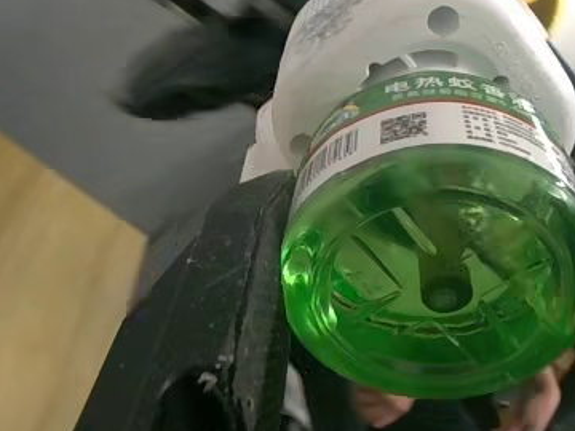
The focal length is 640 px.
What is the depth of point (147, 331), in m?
0.063
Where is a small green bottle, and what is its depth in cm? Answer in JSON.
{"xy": [443, 259], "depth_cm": 8.3}
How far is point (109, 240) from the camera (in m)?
0.513
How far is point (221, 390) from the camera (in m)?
0.059
